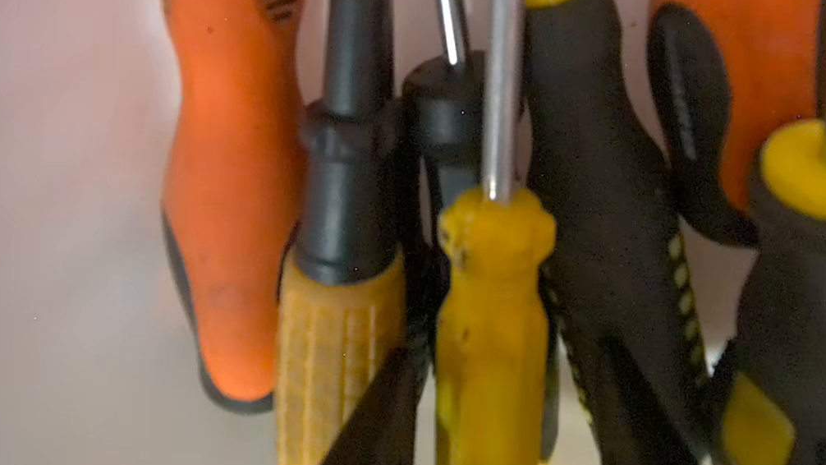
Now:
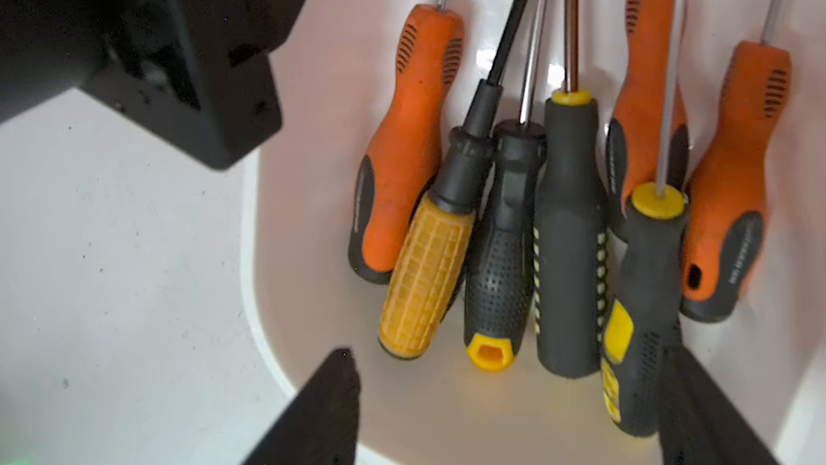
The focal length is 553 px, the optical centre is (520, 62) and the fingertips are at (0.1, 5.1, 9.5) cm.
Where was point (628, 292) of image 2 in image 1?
[776, 367]
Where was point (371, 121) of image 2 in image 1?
[160, 133]
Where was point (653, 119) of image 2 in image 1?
out of view
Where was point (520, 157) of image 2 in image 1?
[456, 134]
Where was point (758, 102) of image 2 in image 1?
out of view
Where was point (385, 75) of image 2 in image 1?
[155, 34]
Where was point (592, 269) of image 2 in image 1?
[663, 312]
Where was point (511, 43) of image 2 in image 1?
out of view
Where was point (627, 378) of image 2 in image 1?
out of view
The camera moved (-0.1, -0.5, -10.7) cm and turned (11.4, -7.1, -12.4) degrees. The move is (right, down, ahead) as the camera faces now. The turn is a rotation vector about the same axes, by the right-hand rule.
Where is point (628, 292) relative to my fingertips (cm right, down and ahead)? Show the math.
Match in image 1: (776, 367)
Lens distortion: small
With the camera's turn undone = (776, 367) rotated by (-11.4, 7.1, 12.4) degrees = (812, 631)
Disparity in y = 631 - 292 = 339 px
Pixels from centre = 631 - 62 = 569 px
Depth = (focal length × move down - pixels from centre × move ahead) / disparity = (553 × (-0.5) - 569 × (-10.7)) / 339 = (-276.5 - (-6088.3)) / 339 = 5811.8 / 339 = 17.1 cm
Right of the camera ≈ 3.3 cm
Down from the camera ≈ 6.6 cm
Offset = (right, down, depth) - fingertips = (3.3, 6.6, 17.1) - (0.1, 5.1, 9.5) = (3.2, 1.5, 7.6) cm
Would closing now pinch that exact spot? no
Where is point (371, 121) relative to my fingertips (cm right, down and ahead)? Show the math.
Match in image 1: (160, 133)
Lens distortion: small
With the camera's turn undone = (160, 133) rotated by (-11.4, 7.1, 12.4) degrees = (223, 169)
Disparity in x = 223 - 371 = -148 px
Pixels from centre = 223 - 520 = -297 px
Depth = (focal length × move right - pixels from centre × move ahead) / disparity = (553 × (-0.1) - (-297) × (-10.7)) / (-148) = (-55.3 - 3177.9) / (-148) = -3233.2 / (-148) = 21.8 cm
Right of the camera = (x - centre x) × depth / focal length = (371 - 520) × 21.8 / 553 = -5.9 cm
Down from the camera = (y - centre y) × depth / focal length = (121 - 62) × 21.8 / 553 = 2.3 cm
Offset = (right, down, depth) - fingertips = (-5.9, 2.3, 21.8) - (0.1, 5.1, 9.5) = (-6.0, -2.8, 12.3) cm
Would closing now pinch that exact spot? no
